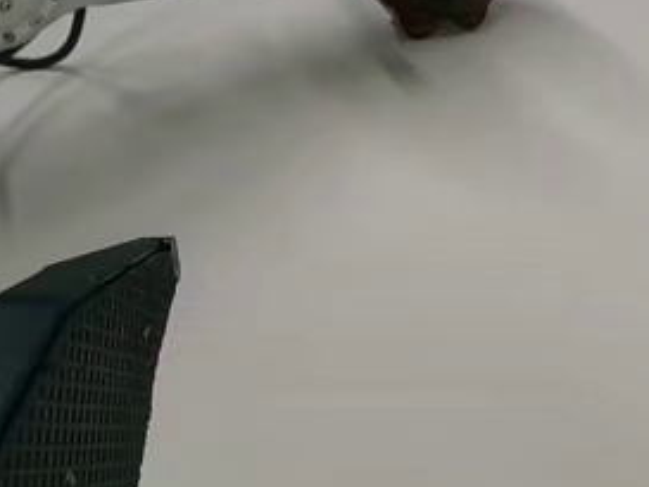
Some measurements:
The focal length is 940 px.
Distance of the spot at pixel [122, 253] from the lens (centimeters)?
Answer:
I'd say 10 centimeters.
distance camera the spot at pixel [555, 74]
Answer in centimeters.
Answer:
I'd estimate 40 centimeters.
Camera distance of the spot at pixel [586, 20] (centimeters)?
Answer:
About 44 centimeters from the camera.
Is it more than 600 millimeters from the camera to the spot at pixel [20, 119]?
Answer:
no
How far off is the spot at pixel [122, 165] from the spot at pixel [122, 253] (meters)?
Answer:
Approximately 0.30 meters.
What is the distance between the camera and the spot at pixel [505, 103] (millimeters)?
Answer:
384 millimeters.
